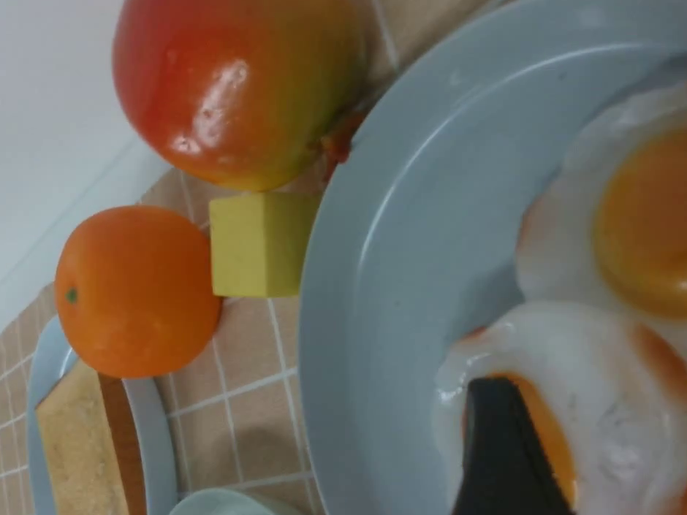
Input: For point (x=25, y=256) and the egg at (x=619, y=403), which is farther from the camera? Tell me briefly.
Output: point (x=25, y=256)
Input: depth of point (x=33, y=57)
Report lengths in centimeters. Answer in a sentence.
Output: The depth is 28.0 centimetres.
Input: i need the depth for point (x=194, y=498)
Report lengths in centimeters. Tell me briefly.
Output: Roughly 28.7 centimetres from the viewpoint.
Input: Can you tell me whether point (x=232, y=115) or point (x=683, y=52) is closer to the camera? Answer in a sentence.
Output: Point (x=683, y=52) is nearer.
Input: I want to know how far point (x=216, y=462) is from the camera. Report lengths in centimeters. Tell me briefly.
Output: Depth: 30.9 centimetres.
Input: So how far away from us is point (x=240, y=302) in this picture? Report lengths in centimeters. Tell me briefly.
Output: Somewhere near 29.3 centimetres.
